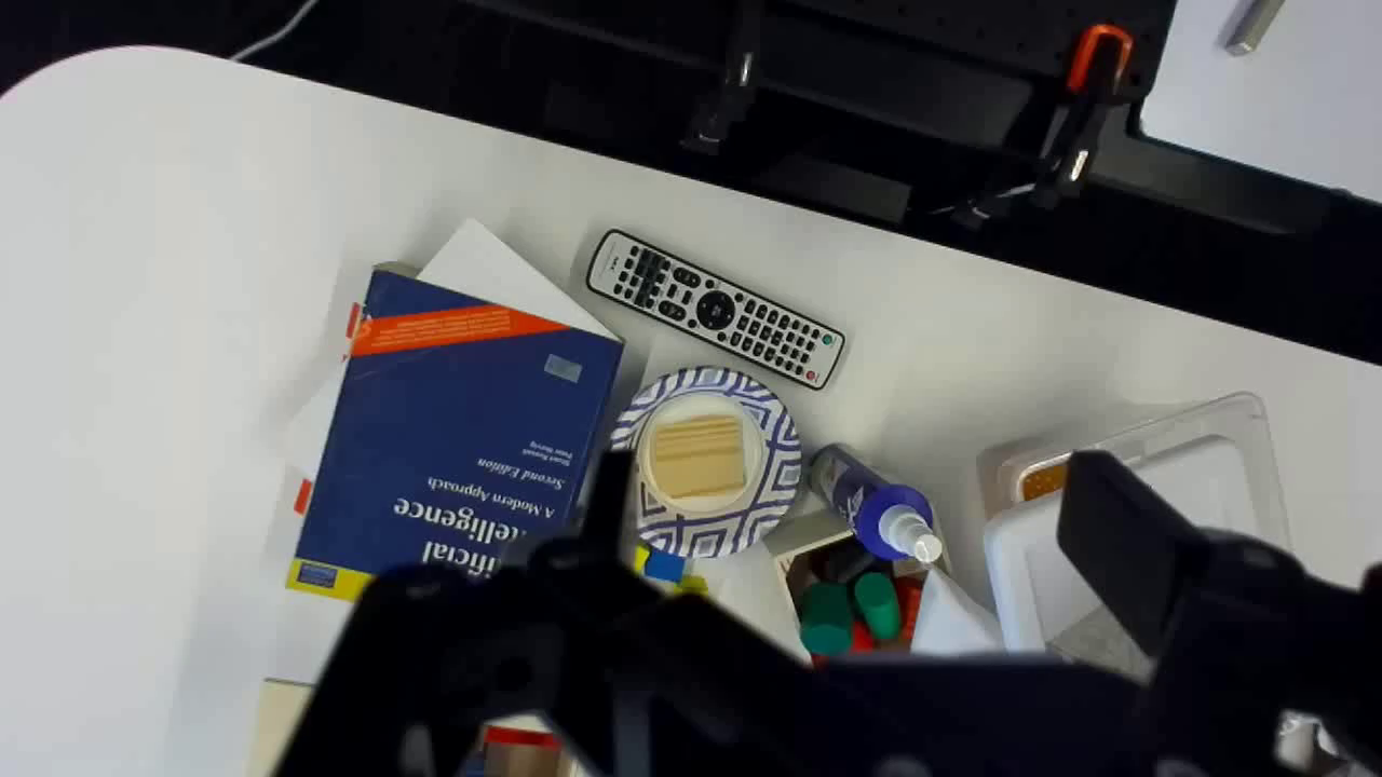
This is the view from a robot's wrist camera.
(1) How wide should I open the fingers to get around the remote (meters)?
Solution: 0.049 m, roughly.
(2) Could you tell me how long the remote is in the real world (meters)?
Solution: Roughly 0.206 m.
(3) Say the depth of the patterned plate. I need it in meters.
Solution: 0.627 m or so.
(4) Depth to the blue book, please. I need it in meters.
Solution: Estimated at 0.568 m.
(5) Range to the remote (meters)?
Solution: Its depth is about 0.606 m.
